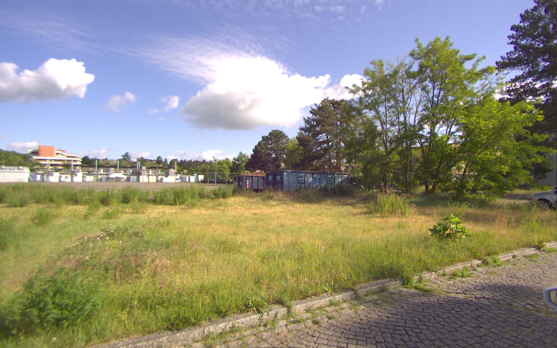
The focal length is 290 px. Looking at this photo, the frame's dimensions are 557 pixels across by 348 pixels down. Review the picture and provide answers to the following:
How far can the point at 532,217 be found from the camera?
9.84 meters

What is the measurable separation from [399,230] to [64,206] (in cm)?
1137

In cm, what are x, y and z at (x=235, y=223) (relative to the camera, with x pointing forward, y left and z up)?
(868, 137, -138)

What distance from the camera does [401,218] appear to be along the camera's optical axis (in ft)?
33.6

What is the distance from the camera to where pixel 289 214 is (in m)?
10.8

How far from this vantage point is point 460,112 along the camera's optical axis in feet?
59.9

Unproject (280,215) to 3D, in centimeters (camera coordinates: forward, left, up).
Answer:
(1110, 0, -145)

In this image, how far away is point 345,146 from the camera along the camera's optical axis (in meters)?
23.4

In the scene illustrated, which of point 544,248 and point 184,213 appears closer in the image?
point 544,248

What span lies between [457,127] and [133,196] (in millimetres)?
19708

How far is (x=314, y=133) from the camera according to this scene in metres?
60.6

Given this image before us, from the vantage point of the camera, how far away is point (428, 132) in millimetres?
17217

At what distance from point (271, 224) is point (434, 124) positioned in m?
14.9

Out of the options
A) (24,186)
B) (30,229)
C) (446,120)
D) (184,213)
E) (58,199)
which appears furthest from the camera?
(446,120)

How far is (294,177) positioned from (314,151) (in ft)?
115

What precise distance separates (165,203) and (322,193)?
10050 mm

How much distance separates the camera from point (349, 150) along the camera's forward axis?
21971 mm

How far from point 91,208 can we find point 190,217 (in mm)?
4262

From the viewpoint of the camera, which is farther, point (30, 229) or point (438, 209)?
point (438, 209)

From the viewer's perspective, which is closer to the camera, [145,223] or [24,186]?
[145,223]

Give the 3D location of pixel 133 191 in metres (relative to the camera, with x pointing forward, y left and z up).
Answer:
(14.04, 7.22, -0.73)

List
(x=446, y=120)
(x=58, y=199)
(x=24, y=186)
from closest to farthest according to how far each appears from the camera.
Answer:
(x=58, y=199) → (x=24, y=186) → (x=446, y=120)

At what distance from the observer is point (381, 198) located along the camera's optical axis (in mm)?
11963
